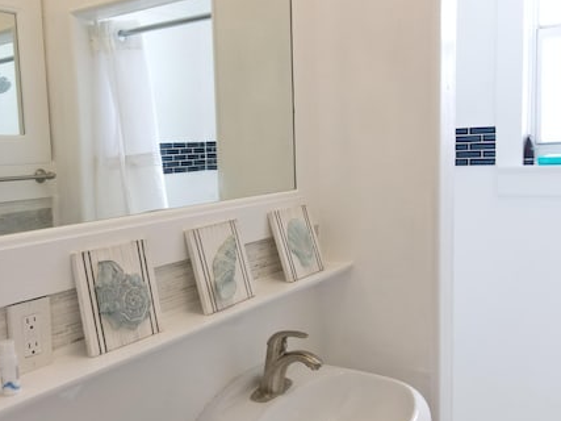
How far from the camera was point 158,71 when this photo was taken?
1544 millimetres

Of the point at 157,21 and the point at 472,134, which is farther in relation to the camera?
the point at 472,134

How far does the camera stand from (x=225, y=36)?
5.27ft

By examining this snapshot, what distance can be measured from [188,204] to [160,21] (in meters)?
0.58

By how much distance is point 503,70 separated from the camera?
7.90ft

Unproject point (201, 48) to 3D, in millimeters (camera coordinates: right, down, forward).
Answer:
(-217, -445, 1573)

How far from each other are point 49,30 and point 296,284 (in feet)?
3.08

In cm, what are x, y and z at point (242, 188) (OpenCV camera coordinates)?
(-10, -6, 151)

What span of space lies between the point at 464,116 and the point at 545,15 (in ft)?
1.69

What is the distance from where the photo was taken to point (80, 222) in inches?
41.6

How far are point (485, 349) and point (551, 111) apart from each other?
40.3 inches

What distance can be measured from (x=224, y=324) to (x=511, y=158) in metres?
1.66

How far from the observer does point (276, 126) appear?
1.68 meters

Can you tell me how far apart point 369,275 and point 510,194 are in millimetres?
1085

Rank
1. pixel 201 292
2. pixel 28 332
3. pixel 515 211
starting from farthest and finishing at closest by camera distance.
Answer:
pixel 515 211 → pixel 201 292 → pixel 28 332

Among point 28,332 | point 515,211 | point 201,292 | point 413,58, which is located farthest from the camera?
point 515,211

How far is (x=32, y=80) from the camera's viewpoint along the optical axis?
149cm

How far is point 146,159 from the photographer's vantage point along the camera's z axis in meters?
1.49

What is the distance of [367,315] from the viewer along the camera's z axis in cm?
163

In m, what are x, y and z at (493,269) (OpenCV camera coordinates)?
(0.87, 0.24, 2.48)

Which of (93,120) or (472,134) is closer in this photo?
(93,120)

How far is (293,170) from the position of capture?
1.67m

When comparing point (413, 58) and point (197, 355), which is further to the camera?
point (413, 58)
